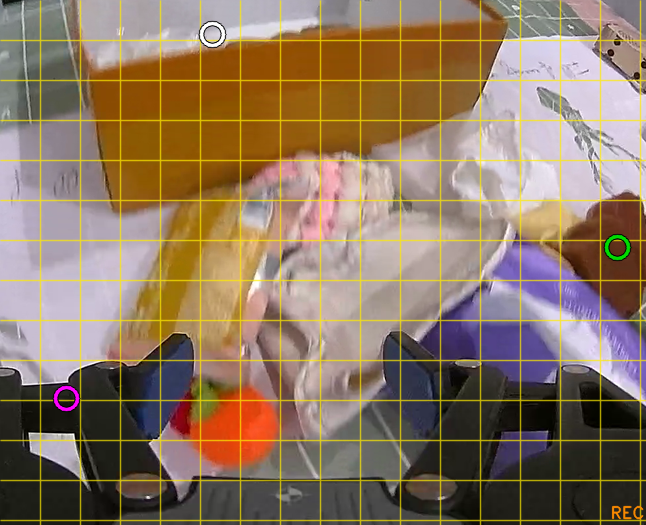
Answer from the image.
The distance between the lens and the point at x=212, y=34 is 43 centimeters.
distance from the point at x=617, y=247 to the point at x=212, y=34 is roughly 40 centimeters
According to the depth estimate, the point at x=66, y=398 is 9 centimeters from the camera.
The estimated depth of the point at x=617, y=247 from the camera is 30 centimeters.
